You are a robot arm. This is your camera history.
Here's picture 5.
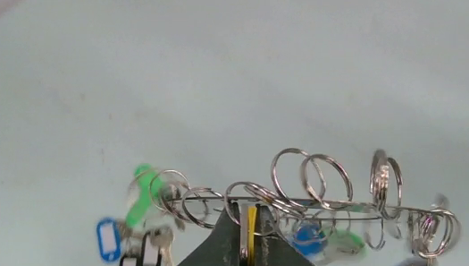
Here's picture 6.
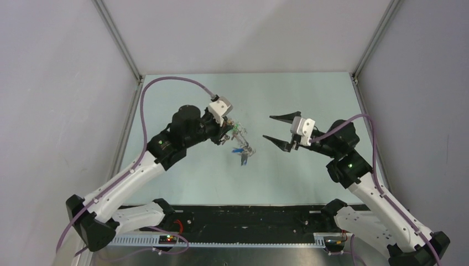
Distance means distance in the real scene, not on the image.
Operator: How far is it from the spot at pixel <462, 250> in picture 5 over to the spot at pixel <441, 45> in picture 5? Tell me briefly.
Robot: Estimated: 0.263 m.
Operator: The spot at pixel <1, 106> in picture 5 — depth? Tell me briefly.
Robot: It's roughly 0.505 m from the lens.
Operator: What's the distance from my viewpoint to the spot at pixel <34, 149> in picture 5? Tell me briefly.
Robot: Around 0.474 m.
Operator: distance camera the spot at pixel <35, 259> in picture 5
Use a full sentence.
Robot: The camera is 0.416 m from the spot at pixel <35, 259> in picture 5.
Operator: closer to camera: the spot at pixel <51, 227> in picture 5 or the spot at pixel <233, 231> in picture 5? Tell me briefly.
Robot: It's the spot at pixel <233, 231> in picture 5.
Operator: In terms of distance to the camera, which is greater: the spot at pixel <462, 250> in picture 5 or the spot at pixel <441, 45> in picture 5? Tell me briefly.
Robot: Looks like the spot at pixel <441, 45> in picture 5.
